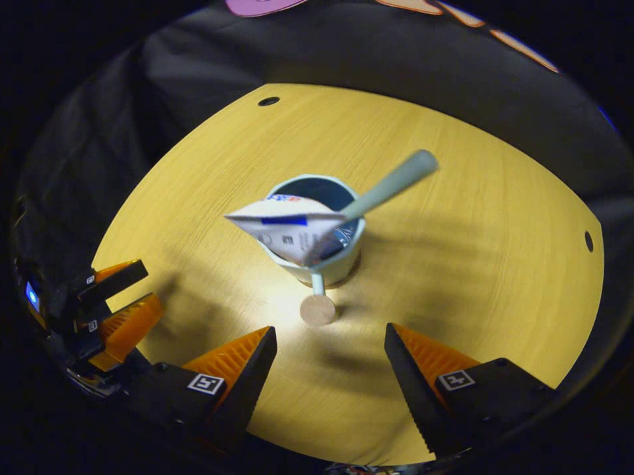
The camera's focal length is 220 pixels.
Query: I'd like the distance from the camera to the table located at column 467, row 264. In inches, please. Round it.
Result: About 8 in
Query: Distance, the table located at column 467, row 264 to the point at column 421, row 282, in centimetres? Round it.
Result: About 7 cm
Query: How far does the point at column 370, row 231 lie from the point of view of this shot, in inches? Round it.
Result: About 10 in
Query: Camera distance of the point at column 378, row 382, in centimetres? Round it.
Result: About 17 cm
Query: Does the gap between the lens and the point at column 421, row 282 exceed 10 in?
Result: No
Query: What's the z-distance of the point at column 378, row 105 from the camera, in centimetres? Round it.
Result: About 36 cm
